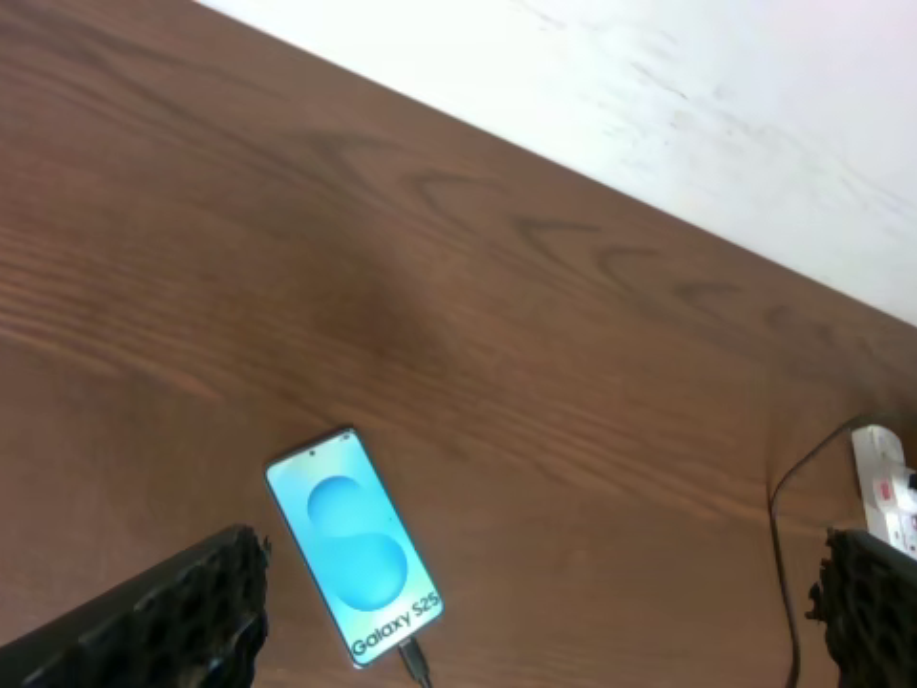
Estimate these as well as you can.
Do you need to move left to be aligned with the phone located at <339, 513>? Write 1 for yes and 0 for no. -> 1
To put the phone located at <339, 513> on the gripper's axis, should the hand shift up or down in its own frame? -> Move down.
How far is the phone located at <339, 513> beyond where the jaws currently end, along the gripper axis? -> The phone located at <339, 513> is 25.9cm ahead.
